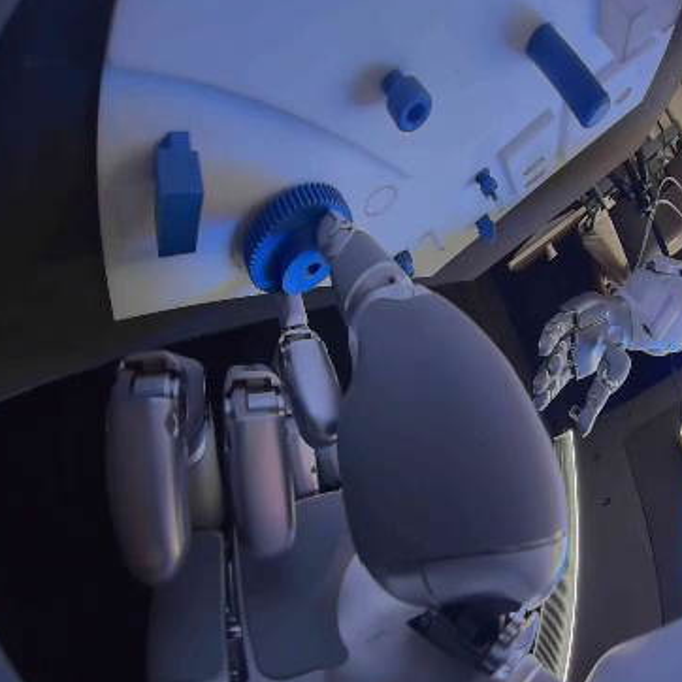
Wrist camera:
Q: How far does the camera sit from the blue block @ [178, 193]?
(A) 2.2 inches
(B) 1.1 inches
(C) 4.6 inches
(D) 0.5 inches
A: (A)
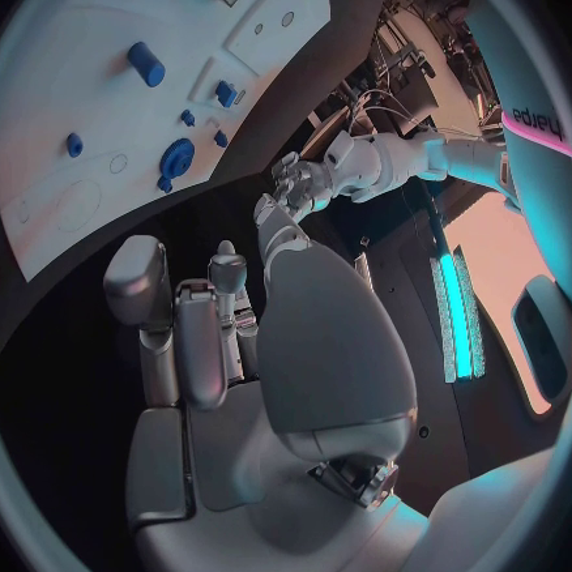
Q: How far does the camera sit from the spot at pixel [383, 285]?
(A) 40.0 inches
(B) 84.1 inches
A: (B)
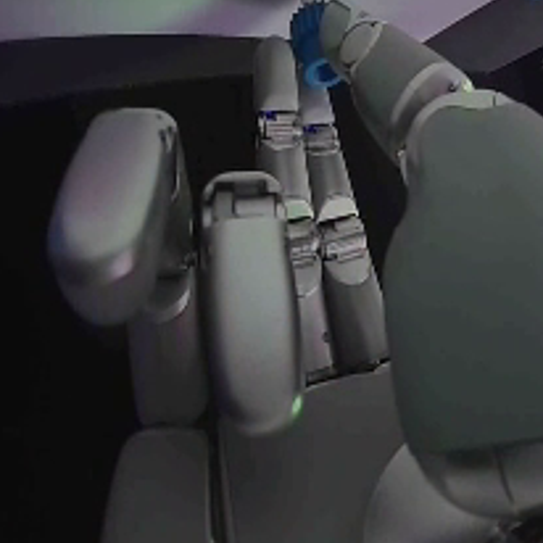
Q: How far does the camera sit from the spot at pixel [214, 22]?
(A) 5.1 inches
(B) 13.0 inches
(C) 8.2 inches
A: (A)
